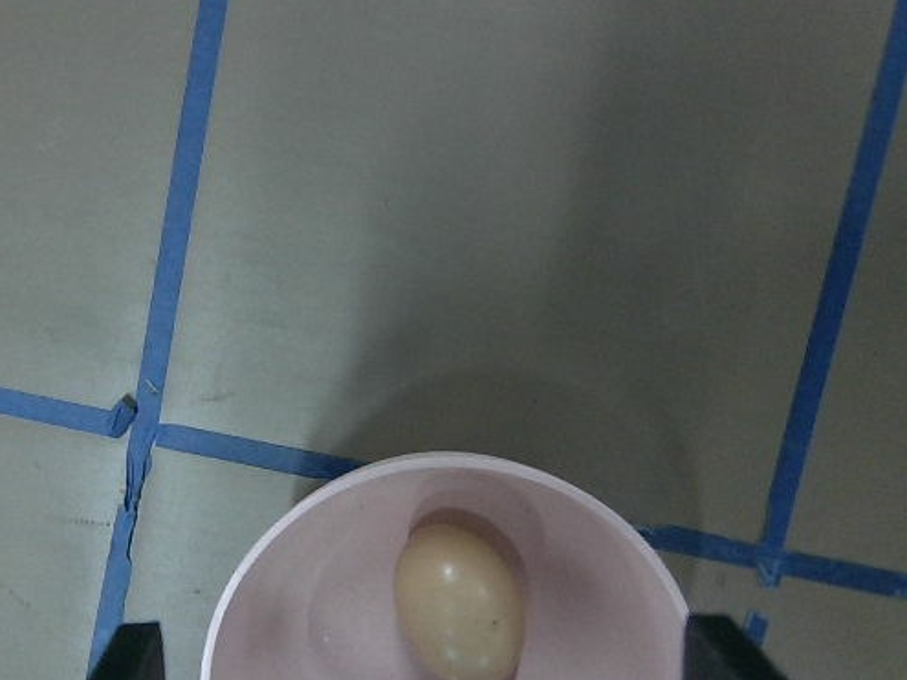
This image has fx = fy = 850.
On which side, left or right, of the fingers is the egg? right
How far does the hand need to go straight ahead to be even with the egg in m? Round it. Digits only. 0.12
